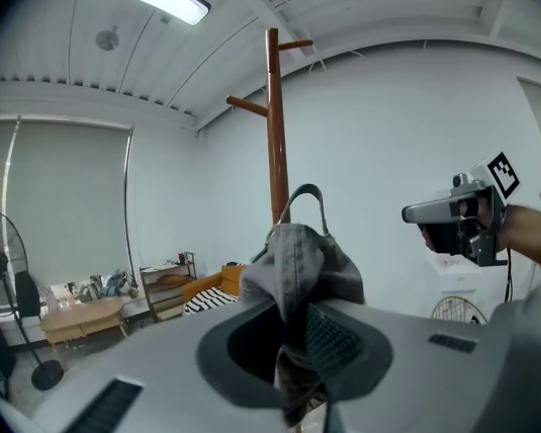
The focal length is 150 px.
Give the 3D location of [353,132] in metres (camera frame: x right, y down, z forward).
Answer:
(0.661, -0.704, 1.049)

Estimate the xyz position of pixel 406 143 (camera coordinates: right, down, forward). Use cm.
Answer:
(98.4, -56.2, 81.3)

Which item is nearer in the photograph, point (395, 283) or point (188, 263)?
point (395, 283)

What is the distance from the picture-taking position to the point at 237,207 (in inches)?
72.25

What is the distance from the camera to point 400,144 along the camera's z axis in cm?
83.8

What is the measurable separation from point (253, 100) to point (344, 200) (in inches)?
66.44

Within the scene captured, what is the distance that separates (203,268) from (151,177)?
153.2 centimetres

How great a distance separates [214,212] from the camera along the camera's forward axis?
2.107m

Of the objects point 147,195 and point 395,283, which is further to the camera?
point 147,195

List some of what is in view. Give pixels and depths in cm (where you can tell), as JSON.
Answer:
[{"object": "grey cap", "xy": [302, 266]}, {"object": "coat rack", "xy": [277, 135], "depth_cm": 26.2}]

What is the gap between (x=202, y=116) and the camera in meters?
2.073

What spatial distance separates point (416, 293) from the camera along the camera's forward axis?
76.5 centimetres

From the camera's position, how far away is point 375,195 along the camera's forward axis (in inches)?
38.40

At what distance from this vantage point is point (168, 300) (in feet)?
5.568

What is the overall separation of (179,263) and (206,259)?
485mm

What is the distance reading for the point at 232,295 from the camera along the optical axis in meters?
1.505

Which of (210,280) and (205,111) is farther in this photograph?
(205,111)

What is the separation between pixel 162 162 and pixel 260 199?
158.4 cm
